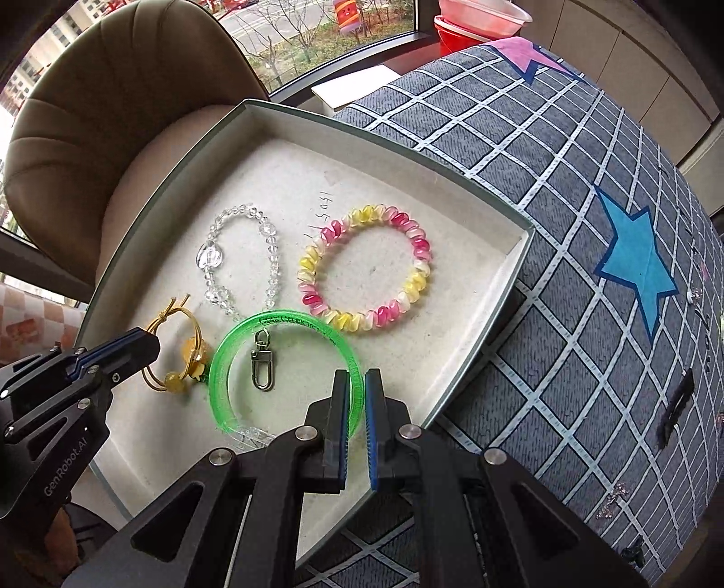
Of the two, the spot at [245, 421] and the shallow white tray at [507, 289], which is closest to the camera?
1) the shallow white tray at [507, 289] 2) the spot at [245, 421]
1
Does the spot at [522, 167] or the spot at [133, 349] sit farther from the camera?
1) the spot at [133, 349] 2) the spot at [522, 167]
2
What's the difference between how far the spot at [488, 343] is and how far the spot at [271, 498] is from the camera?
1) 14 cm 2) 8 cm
2
